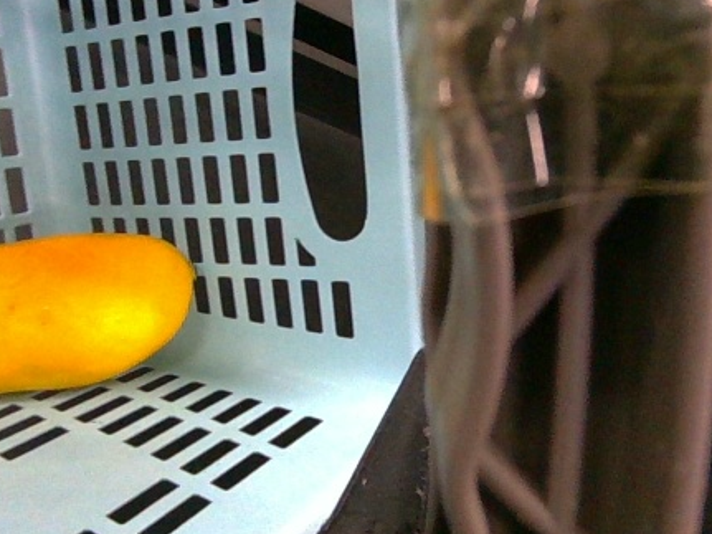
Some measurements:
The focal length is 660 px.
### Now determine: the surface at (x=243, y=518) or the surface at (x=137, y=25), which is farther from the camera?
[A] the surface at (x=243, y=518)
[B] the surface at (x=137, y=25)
B

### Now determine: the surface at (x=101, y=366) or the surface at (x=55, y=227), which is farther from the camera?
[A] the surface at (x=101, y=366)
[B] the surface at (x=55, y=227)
B

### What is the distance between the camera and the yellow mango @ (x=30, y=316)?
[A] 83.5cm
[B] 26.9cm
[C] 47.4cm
B

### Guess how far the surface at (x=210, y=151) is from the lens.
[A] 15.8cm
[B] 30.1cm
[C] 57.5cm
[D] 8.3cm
B

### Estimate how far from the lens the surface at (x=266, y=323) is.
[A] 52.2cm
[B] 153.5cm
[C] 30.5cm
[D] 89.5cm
C

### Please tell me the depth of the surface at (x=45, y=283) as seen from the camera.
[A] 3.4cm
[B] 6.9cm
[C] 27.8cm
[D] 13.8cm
C

